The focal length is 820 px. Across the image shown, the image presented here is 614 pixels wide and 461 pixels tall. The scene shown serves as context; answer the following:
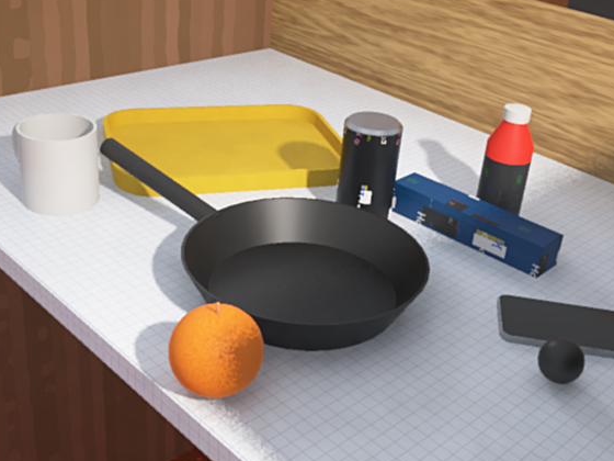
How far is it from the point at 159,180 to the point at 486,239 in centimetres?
36.2

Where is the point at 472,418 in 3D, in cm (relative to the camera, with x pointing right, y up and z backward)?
(13.5, -15.3, -67.3)

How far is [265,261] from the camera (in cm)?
85.6

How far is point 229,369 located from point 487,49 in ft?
2.472

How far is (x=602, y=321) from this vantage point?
80.1cm

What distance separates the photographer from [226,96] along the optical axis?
1.299 m

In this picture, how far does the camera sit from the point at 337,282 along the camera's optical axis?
832mm

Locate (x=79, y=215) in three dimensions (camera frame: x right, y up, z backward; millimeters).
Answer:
(-252, 16, -919)

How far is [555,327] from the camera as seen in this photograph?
0.784 meters

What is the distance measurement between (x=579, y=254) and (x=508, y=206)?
96 millimetres

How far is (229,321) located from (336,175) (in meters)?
0.424

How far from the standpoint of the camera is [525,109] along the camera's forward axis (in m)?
0.924

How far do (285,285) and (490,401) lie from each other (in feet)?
0.764

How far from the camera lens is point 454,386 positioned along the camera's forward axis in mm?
707

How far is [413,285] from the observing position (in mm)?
791

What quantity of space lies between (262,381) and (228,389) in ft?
0.181

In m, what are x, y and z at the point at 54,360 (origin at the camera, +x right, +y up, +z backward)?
(-0.453, -0.233, -1.490)

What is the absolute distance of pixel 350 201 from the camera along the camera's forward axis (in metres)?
0.928
